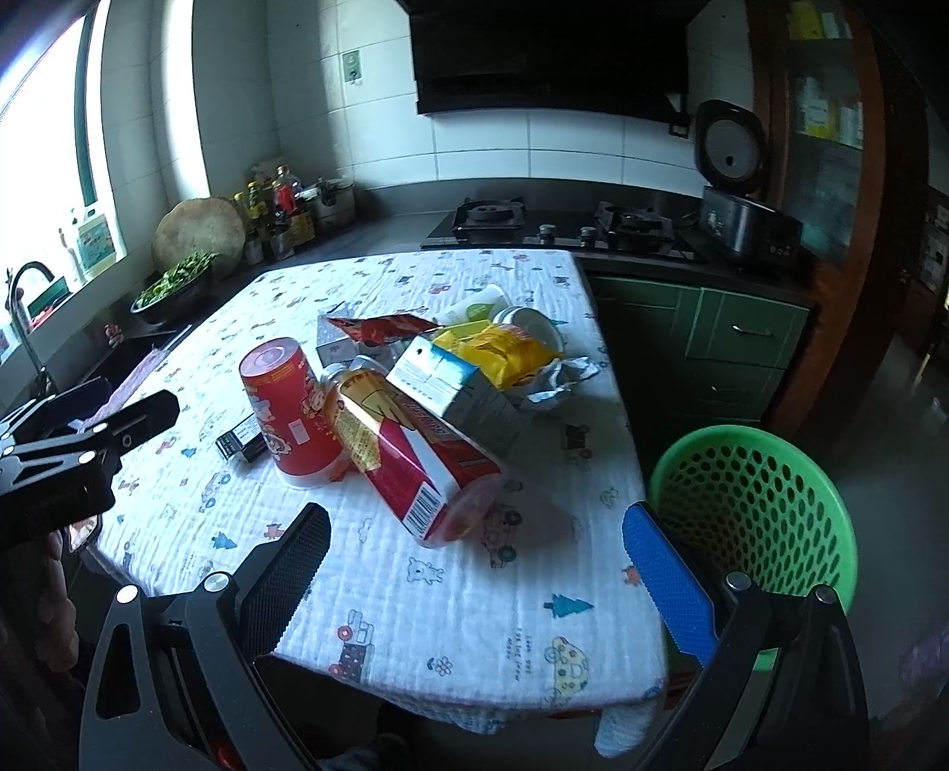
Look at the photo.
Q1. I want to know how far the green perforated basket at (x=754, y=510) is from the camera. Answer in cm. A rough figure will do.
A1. About 35 cm from the camera.

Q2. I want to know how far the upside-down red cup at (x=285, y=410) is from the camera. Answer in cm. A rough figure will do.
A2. About 26 cm from the camera.

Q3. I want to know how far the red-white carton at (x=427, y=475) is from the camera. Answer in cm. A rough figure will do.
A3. About 21 cm from the camera.

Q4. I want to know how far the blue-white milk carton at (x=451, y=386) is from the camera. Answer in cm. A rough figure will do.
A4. About 23 cm from the camera.

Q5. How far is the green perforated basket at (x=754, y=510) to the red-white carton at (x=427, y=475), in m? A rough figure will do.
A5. Around 0.43 m.

